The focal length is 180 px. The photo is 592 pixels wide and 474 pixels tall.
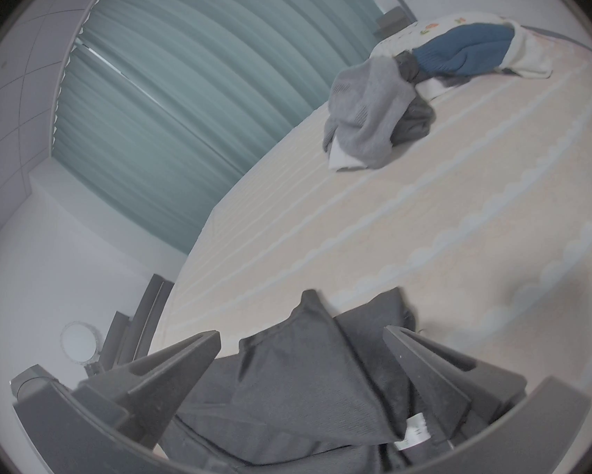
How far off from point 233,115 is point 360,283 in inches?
60.07

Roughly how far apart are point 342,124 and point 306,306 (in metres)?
0.278

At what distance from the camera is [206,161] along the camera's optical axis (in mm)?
1438

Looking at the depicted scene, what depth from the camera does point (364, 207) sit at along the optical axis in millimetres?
221

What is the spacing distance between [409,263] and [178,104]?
1.756 metres

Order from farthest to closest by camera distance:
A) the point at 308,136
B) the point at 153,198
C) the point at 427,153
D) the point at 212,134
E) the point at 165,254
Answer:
the point at 165,254 → the point at 153,198 → the point at 212,134 → the point at 308,136 → the point at 427,153

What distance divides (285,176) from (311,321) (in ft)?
1.490

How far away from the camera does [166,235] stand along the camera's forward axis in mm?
2033

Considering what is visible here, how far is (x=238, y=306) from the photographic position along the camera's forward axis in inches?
11.63

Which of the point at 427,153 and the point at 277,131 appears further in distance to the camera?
the point at 277,131

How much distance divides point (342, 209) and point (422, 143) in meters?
0.152

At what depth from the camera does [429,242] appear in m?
0.138

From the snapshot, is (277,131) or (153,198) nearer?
(277,131)

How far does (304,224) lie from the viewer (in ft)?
0.973

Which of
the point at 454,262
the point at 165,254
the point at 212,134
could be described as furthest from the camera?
the point at 165,254

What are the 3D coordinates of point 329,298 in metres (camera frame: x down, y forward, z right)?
(0.064, 0.181, 0.035)

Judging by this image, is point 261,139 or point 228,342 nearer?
point 228,342

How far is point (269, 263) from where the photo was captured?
0.306 m

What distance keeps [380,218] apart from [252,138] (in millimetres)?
1446

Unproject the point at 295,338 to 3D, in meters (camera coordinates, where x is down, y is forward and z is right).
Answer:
(0.104, 0.169, -0.001)

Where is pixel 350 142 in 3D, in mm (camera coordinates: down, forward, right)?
(-133, 231, 76)

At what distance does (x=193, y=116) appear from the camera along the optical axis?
1163 millimetres

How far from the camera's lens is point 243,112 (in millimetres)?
1188
